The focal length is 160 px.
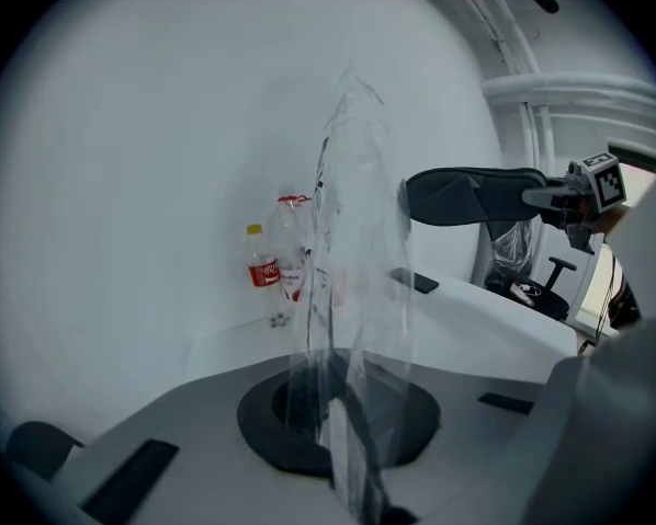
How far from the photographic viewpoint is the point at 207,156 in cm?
25.0

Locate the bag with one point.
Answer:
(347, 262)

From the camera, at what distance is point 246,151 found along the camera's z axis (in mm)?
283

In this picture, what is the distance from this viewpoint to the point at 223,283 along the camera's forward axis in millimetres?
333

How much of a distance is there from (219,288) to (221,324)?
99 mm

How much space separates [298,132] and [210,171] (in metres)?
0.206

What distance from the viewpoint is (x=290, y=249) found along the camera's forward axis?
14.33 inches

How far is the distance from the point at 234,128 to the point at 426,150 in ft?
2.054

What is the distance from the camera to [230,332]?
36.4cm

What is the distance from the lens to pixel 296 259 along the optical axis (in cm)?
36.9

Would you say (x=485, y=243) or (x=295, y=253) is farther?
(x=485, y=243)

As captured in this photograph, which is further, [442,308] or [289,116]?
[442,308]

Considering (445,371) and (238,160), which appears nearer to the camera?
(445,371)

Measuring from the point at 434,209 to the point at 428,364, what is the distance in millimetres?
281

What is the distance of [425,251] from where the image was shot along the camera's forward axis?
65.1cm

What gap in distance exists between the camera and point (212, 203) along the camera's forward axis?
11.05 inches

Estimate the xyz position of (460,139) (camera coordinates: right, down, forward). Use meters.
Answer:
(0.666, -0.636, 0.596)

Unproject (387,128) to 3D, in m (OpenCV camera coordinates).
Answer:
(0.176, -0.403, 0.405)
